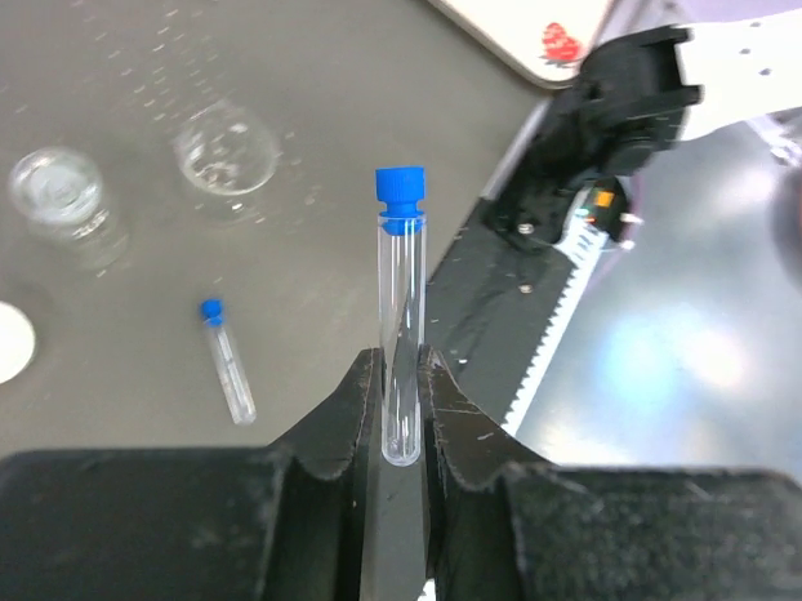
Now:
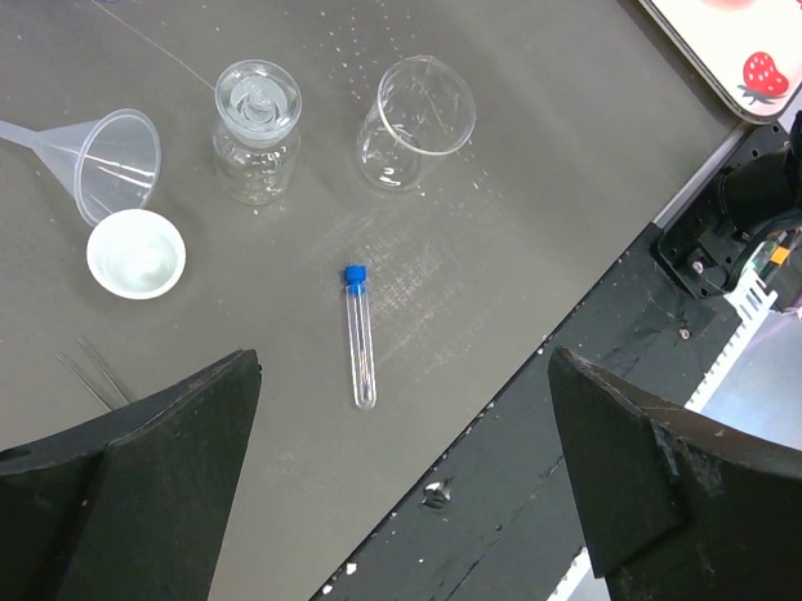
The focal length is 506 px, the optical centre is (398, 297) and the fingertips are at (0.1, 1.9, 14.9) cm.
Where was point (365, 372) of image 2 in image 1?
[239, 393]
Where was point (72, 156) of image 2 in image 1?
out of view
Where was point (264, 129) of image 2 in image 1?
[73, 208]
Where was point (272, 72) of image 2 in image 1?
[58, 160]
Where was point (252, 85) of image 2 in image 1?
[44, 175]
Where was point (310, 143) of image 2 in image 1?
[142, 198]
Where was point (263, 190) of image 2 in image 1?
[101, 254]
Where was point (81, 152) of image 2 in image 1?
out of view
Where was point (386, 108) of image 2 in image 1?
[195, 158]
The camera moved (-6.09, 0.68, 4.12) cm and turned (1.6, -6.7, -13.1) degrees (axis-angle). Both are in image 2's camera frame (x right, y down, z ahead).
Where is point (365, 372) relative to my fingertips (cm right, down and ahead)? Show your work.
In image 1: (239, 393)
Lens distortion: small
Corrected for the turn = (239, 393) rotated by (-1.6, 6.7, 13.1) degrees = (282, 373)
Shift in x = 282 - 365 = -83 px
Pixels from centre = 282 - 398 = -116 px
Depth = (focal length · move right - pixels from centre · move ahead) / shift = (506 · (-6.09) - (-116) · 4.12) / (-83) = (-3081.54 - (-477.92)) / (-83) = -2603.62 / (-83) = 31.4 cm
Right of the camera = (x - centre x) · depth / focal length = (365 - 398) · 31.4 / 506 = -2.0 cm
Down from the camera = (y - centre y) · depth / focal length = (372 - 297) · 31.4 / 506 = 4.7 cm
Offset = (right, down, depth) - fingertips = (-2.0, 4.7, 31.4) - (0.1, 1.9, 14.9) = (-2.1, 2.8, 16.5) cm
If I closed now, would that point be between the fingertips? no
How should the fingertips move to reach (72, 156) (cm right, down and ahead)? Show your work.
In image 1: out of view, so can't triangulate
Estimated depth ≈ 25.2 cm
Right of the camera ≈ -16.5 cm
Down from the camera ≈ -7.1 cm
Offset = (right, down, depth) - fingertips = (-16.5, -7.1, 25.2) - (0.1, 1.9, 14.9) = (-16.6, -9.0, 10.3) cm
If I closed now, would that point be between the fingertips? no
